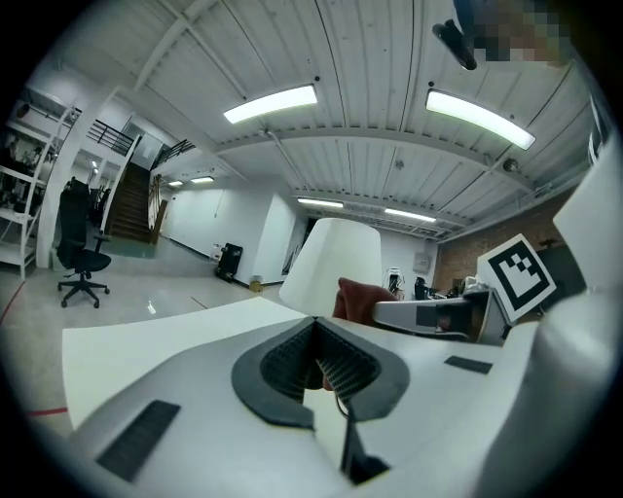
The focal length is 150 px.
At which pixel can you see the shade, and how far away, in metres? x=332, y=263, 0.24 metres
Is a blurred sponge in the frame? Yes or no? no
